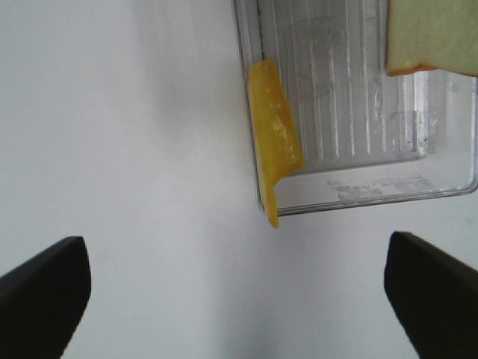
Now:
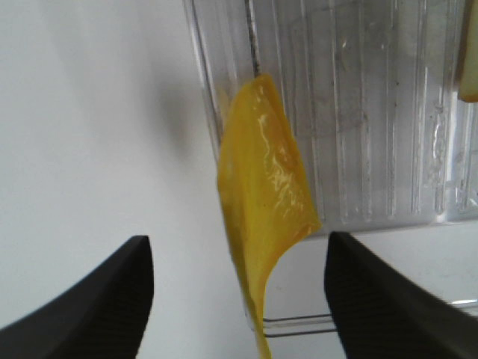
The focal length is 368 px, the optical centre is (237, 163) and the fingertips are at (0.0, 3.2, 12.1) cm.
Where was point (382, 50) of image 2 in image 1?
[339, 46]
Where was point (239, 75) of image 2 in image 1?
[253, 59]
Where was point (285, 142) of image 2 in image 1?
[281, 102]
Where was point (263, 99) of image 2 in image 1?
[267, 73]
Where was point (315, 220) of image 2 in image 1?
[301, 158]
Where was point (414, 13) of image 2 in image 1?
[357, 24]
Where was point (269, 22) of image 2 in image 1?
[272, 28]
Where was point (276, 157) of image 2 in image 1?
[276, 111]
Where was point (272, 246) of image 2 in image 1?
[274, 169]
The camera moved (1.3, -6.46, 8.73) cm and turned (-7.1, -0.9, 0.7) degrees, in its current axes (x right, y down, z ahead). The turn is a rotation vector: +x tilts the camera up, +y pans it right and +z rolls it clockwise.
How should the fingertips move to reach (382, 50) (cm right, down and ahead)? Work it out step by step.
Match in image 1: (339, 46)
Lens distortion: small
With the camera's turn undone = (339, 46) rotated by (7.1, 0.9, -0.7) degrees = (349, -9)
Disparity in y = -9 - 50 = -59 px
Pixels from centre = -9 - 163 = -172 px
Depth = (focal length × move down - pixels from centre × move ahead) / disparity = (368 × (-6.46) - (-172) × 8.73) / (-59) = (-2377.28 - (-1501.56)) / (-59) = -875.72 / (-59) = 14.8 cm
Right of the camera = (x - centre x) × depth / focal length = (382 - 237) × 14.8 / 368 = 5.8 cm
Down from the camera = (y - centre y) × depth / focal length = (50 - 163) × 14.8 / 368 = -4.5 cm
From the fingertips = (right, down, depth) - fingertips = (5.8, -4.5, 14.8) - (0.0, 3.2, 12.1) = (5.8, -7.7, 2.7) cm
Between the fingers? no
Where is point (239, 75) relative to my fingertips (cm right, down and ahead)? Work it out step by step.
Match in image 1: (253, 59)
Lens distortion: small
With the camera's turn undone = (253, 59) rotated by (7.1, 0.9, -0.7) degrees = (258, 7)
Disparity in y = 7 - 75 = -68 px
Pixels from centre = 7 - 163 = -156 px
Depth = (focal length × move down - pixels from centre × move ahead) / disparity = (368 × (-6.46) - (-156) × 8.73) / (-68) = (-2377.28 - (-1361.88)) / (-68) = -1015.4 / (-68) = 14.9 cm
Right of the camera = (x - centre x) × depth / focal length = (239 - 237) × 14.9 / 368 = 0.1 cm
Down from the camera = (y - centre y) × depth / focal length = (75 - 163) × 14.9 / 368 = -3.6 cm
From the fingertips = (right, down, depth) - fingertips = (0.1, -3.6, 14.9) - (0.0, 3.2, 12.1) = (0.1, -6.8, 2.8) cm
Between the fingers? no
